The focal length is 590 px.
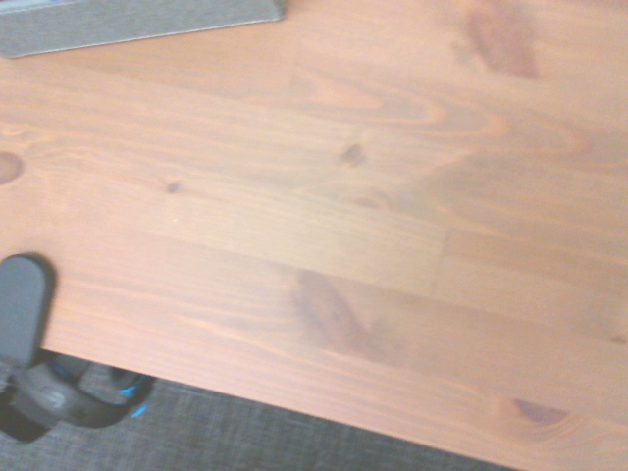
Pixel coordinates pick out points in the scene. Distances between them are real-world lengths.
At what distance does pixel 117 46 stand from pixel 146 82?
0.094 feet

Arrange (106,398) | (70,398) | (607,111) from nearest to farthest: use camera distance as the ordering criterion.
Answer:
(607,111) < (70,398) < (106,398)

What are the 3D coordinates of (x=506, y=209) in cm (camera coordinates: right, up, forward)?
(11.4, 1.2, 35.7)

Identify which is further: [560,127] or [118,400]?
[118,400]

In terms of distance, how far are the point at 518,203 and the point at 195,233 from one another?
0.645 ft

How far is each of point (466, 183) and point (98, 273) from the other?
0.767 ft

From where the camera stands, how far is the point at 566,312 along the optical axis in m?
0.357

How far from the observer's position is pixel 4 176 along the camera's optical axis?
381mm

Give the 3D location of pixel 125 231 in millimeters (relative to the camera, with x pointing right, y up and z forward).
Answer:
(-119, -1, 373)

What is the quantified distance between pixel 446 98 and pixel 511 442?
0.210 m

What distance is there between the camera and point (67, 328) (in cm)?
37.8

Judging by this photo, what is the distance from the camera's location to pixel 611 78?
1.147 feet

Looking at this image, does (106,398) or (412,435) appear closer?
(412,435)

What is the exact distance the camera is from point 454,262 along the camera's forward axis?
36.0 cm

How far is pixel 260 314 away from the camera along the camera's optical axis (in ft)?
1.211

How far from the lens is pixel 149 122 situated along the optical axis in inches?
14.57

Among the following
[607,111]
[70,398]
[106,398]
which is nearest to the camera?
[607,111]

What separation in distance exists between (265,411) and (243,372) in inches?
28.81

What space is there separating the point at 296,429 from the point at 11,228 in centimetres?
78.3

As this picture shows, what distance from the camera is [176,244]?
1.218ft

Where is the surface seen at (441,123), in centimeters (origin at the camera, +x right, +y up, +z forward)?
(7.5, 6.4, 35.8)

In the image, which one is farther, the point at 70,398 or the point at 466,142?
the point at 70,398

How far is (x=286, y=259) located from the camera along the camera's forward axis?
1.204 ft
